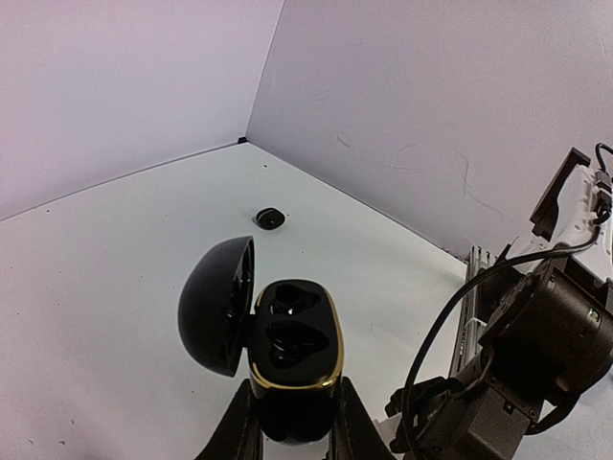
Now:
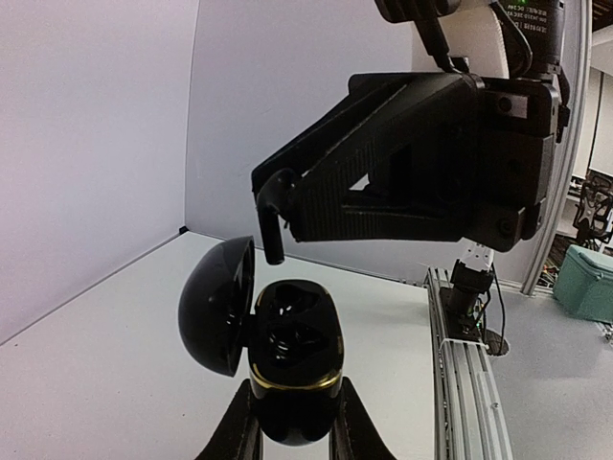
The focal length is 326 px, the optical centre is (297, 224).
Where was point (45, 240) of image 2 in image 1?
[104, 114]
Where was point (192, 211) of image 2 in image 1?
[256, 123]
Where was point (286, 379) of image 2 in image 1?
on the gripper
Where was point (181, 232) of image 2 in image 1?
[239, 141]
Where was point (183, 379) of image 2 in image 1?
hidden
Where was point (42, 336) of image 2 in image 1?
[76, 208]
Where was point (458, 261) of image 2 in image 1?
[509, 245]
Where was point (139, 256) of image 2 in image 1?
[193, 154]
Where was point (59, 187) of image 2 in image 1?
[131, 65]
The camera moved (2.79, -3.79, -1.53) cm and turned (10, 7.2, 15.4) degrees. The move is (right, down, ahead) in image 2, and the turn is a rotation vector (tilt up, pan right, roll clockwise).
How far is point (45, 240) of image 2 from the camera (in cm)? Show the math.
Match in image 1: (104, 114)
Lens distortion: too large to triangulate
Depth by eye ≈ 49.7 cm
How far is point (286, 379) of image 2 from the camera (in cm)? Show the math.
Match in image 1: it moves with the camera, so can't triangulate
Depth by eye ≈ 7.0 cm
